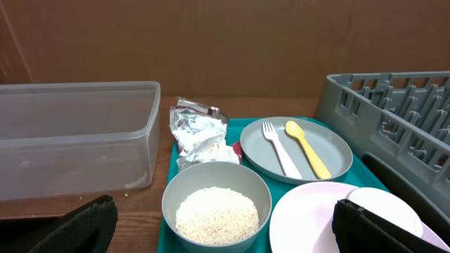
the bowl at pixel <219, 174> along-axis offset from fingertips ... 0.174 m
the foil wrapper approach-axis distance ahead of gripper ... 0.282 m
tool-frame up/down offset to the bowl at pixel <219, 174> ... 0.117 m down
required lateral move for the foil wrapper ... left
